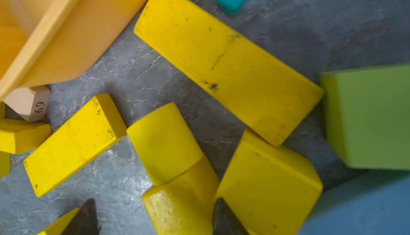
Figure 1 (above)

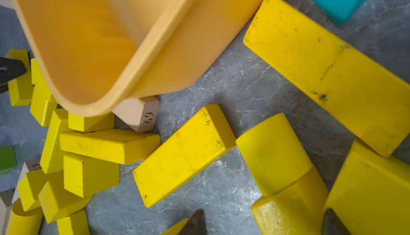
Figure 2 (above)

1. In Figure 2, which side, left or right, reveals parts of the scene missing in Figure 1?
Left
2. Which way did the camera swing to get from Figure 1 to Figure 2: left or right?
Left
